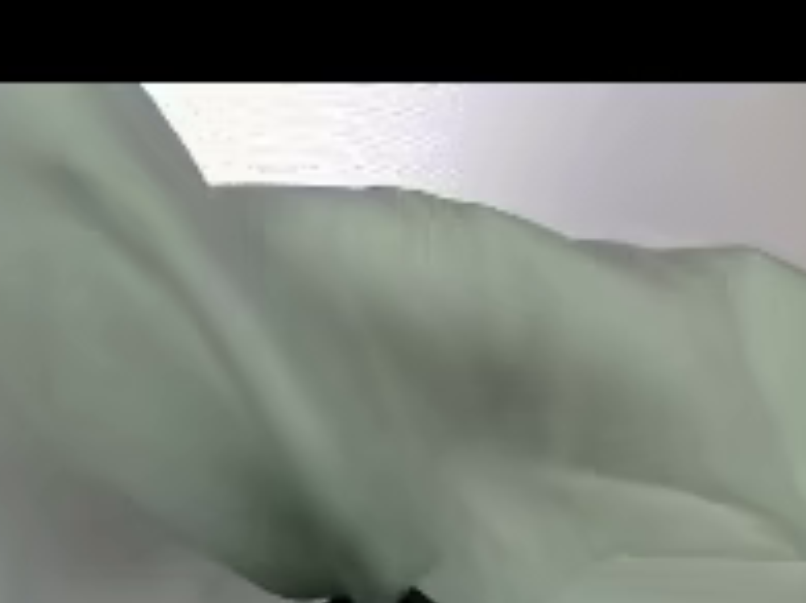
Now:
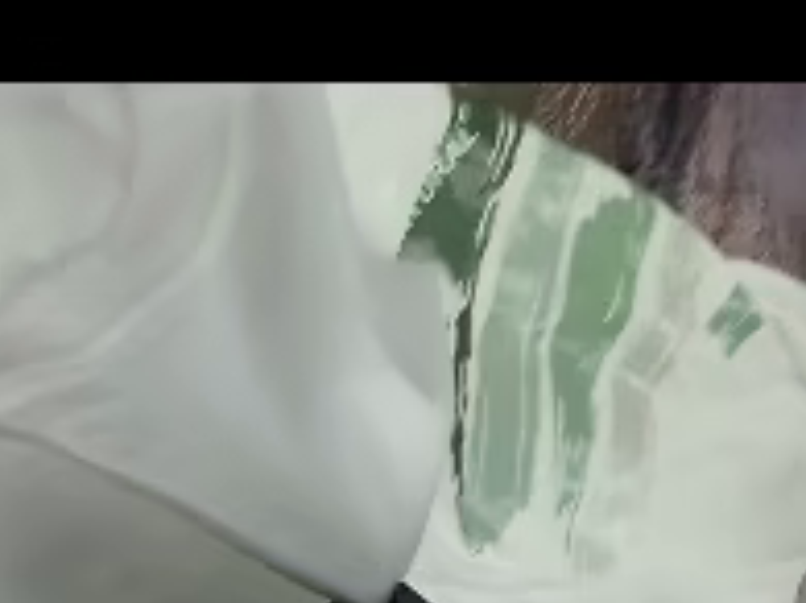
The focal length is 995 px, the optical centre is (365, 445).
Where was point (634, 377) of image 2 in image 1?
out of view
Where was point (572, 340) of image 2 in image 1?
out of view
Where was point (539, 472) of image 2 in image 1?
out of view
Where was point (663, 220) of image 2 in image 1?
out of view
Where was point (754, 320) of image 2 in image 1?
out of view
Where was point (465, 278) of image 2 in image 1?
out of view
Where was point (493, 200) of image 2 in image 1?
out of view
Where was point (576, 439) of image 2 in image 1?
out of view
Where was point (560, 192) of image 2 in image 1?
out of view
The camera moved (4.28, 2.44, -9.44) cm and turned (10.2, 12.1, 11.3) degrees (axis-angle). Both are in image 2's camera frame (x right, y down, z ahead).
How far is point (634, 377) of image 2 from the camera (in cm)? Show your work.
Match in image 1: out of view, so can't triangulate
Depth by eye ≈ 46.0 cm
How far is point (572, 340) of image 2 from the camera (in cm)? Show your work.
Match in image 1: out of view, so can't triangulate
Depth by eye ≈ 43.5 cm
